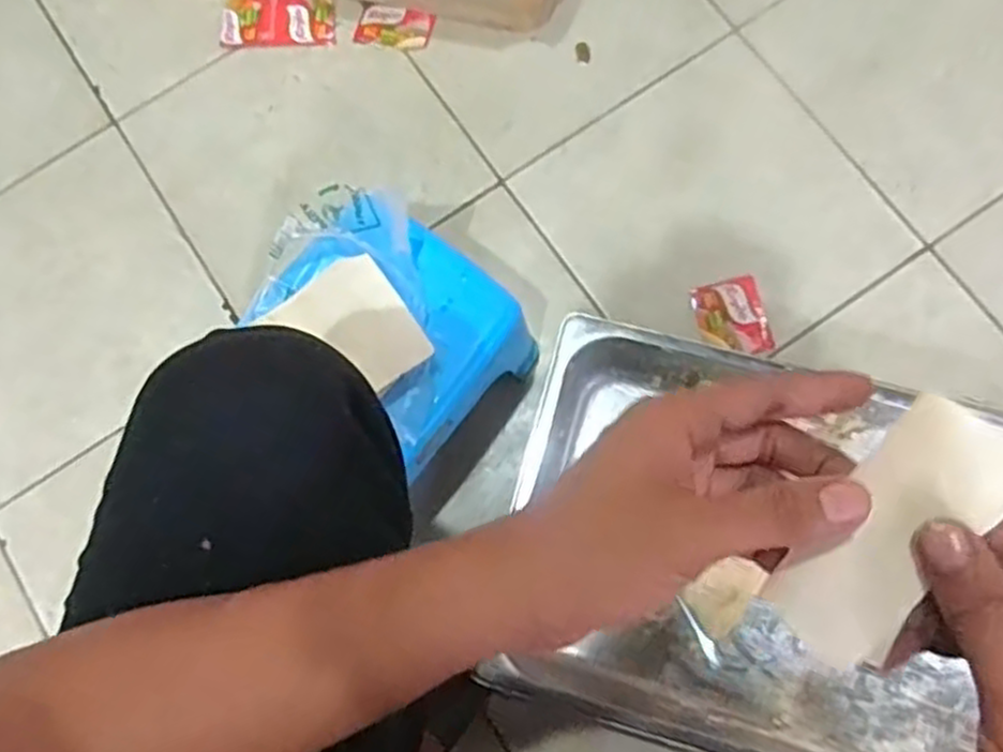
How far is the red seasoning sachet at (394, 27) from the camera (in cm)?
86.9
